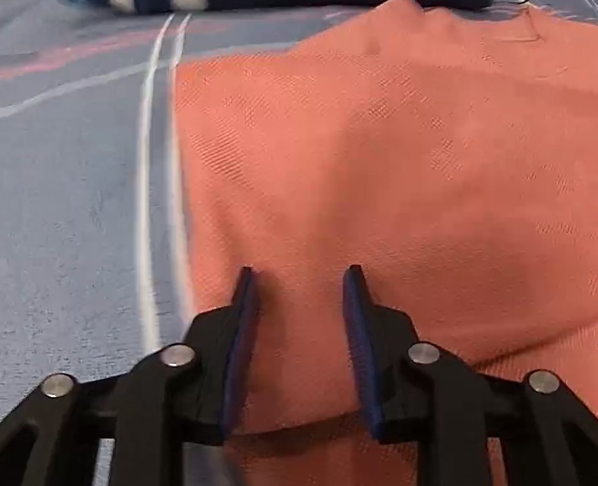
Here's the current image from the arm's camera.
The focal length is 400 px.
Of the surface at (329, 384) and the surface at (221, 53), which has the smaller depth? That would be the surface at (329, 384).
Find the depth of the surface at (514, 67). Maybe 19.0 cm.
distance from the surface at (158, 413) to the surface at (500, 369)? Close to 9.9 cm.
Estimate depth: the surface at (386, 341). I'd estimate 9.0 cm.
